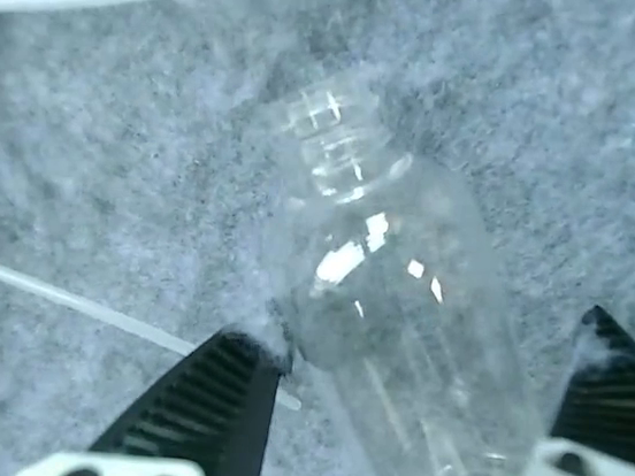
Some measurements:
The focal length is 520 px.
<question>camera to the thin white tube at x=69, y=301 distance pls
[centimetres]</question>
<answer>About 13.5cm from the camera.</answer>
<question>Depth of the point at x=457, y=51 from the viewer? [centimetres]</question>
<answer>Maybe 10.3cm.</answer>
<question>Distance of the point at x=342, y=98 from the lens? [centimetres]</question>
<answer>Depth: 10.8cm.</answer>
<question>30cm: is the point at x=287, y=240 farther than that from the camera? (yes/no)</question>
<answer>no</answer>
